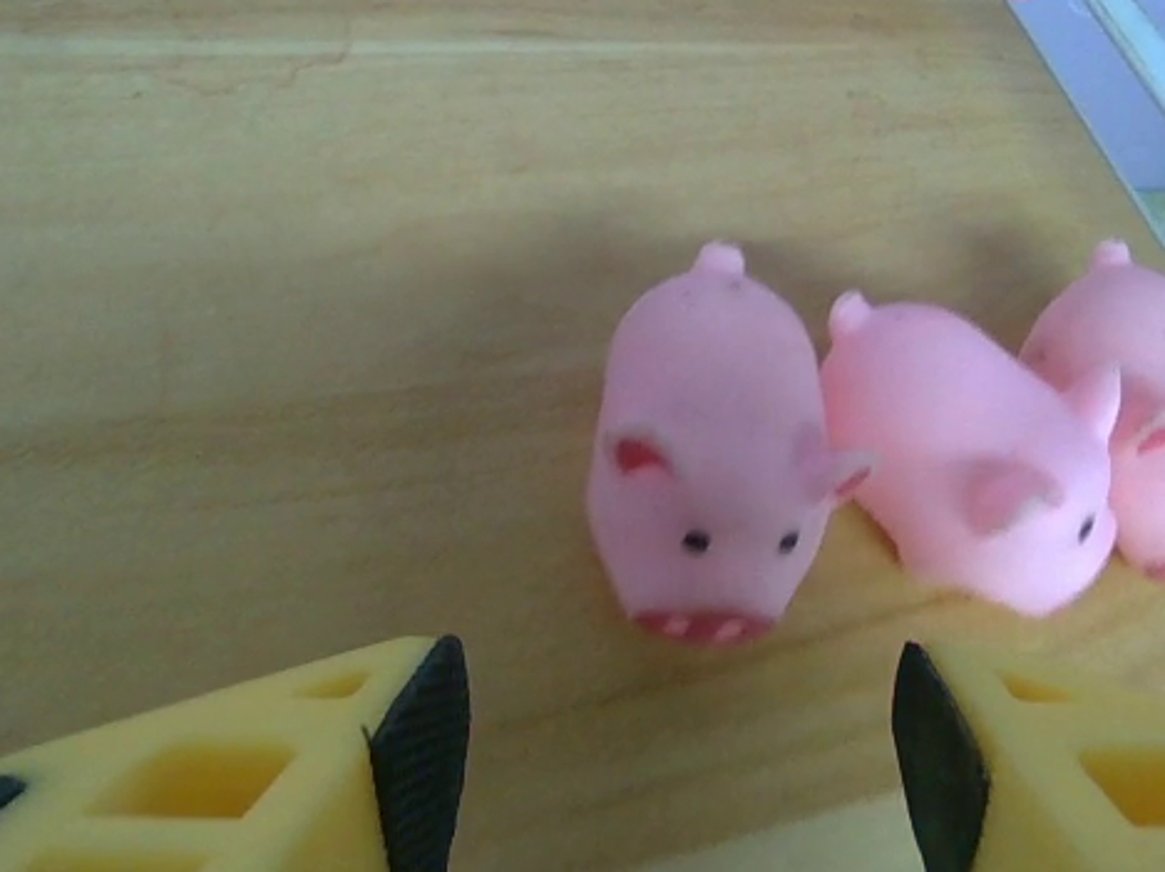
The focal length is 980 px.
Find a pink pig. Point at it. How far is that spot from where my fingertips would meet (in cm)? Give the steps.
Where the fingertips would meet: at (684, 625), depth ≈ 9.5 cm
Pink pig: at (989, 483), depth ≈ 12.1 cm
Forward = object depth − fingertip depth = 12.1 − 9.5 = 2.6 cm
Right of the fingertips ≈ 3.8 cm
Down from the fingertips ≈ -0.9 cm
Total distance = √(forward² + right² + down²) = √(2.6² + 3.8² + (-0.9)²) = 4.7 cm
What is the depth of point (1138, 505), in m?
0.14
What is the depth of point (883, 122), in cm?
19.5
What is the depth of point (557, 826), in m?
0.11
